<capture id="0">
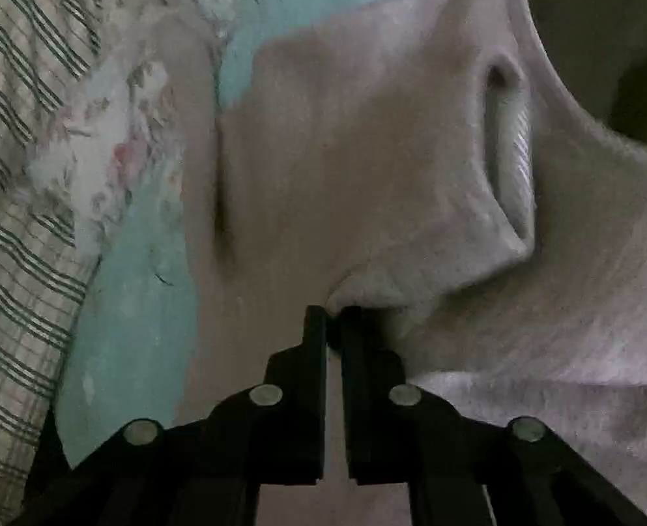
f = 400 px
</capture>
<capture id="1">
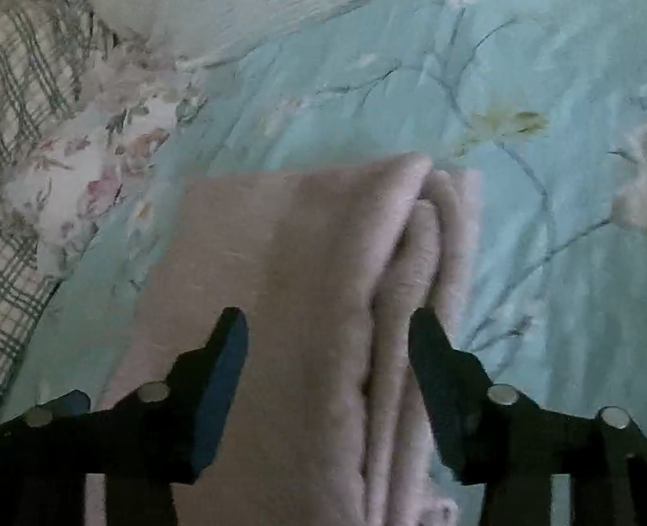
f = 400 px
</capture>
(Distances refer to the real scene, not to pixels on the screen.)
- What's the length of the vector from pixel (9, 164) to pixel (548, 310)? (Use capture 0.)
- 69.5 centimeters.
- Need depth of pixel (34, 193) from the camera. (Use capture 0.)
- 51.8 centimeters.
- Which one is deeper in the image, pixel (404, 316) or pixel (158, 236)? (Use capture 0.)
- Pixel (158, 236).
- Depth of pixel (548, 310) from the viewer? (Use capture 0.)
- 9.1 centimeters.
